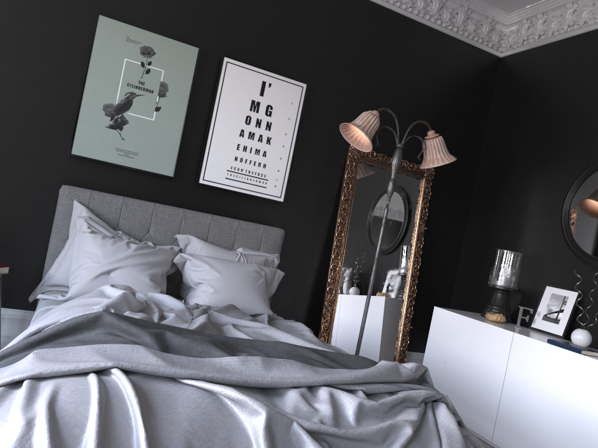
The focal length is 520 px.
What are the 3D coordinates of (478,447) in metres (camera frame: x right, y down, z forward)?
(0.76, 0.91, 2.21)

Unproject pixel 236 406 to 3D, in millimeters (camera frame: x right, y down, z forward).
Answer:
(-220, 612, 1833)

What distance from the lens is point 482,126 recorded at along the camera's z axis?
543cm

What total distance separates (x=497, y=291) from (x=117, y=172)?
3377 millimetres

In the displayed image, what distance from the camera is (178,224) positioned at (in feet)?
13.4

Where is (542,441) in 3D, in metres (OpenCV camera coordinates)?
(1.64, 1.40, 3.49)

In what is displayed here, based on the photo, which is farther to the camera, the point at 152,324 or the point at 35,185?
the point at 35,185

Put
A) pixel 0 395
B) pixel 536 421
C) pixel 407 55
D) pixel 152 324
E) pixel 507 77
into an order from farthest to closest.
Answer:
pixel 507 77 > pixel 407 55 > pixel 536 421 > pixel 152 324 > pixel 0 395

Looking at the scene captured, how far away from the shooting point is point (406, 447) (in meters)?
1.97

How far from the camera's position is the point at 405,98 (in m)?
5.01

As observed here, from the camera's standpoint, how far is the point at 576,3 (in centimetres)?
461

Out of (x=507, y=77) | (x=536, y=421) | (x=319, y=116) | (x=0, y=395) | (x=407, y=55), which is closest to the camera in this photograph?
(x=0, y=395)

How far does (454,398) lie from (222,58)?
3377 millimetres

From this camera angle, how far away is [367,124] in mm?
3998

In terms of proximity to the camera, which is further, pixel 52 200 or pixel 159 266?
pixel 52 200

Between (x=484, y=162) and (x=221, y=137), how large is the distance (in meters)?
2.80

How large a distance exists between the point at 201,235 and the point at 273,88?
4.60 feet

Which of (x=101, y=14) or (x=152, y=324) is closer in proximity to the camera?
(x=152, y=324)

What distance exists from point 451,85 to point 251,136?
87.3 inches

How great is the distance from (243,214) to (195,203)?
0.42 m

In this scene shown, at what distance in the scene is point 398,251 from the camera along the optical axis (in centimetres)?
501

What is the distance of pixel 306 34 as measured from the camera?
14.9 ft

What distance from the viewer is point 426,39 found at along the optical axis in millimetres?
5052
